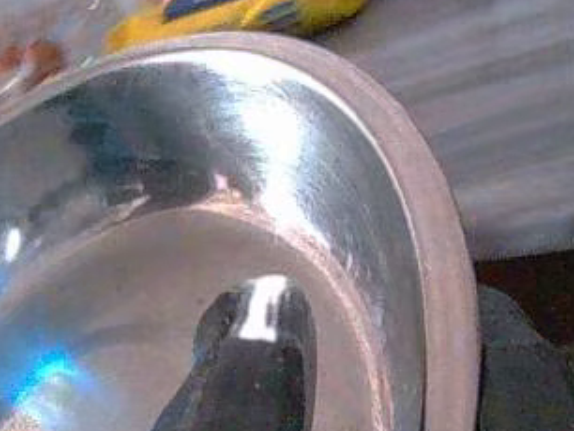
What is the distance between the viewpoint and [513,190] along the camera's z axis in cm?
29.3

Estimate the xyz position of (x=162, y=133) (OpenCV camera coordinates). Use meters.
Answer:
(-0.026, -0.017, 0.163)

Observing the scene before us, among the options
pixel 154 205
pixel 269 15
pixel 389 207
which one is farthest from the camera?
pixel 269 15

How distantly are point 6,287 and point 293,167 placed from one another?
0.293 ft

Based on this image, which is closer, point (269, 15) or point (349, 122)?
point (349, 122)

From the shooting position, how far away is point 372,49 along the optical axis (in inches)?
21.74

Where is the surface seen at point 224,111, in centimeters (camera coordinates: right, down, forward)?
(-1.2, -2.0, 14.7)

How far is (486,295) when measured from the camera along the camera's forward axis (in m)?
0.087

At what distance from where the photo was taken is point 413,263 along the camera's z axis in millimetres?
85

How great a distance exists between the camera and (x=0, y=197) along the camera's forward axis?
0.187m

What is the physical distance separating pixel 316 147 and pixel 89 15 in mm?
961

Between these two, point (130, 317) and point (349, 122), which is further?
point (130, 317)

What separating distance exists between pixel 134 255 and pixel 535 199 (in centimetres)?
16.7

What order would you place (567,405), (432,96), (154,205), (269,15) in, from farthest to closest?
(269,15) → (432,96) → (154,205) → (567,405)

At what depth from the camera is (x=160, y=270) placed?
0.552ft

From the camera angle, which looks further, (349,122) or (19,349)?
(19,349)

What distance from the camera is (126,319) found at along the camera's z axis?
170 mm

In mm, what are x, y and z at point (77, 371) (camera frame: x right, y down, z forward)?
(-48, 36, 171)

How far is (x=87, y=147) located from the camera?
17.6 cm

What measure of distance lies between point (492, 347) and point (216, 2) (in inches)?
25.43

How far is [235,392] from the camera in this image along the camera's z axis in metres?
0.071

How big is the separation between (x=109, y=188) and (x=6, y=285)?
37 millimetres

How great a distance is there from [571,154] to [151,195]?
19.3 centimetres
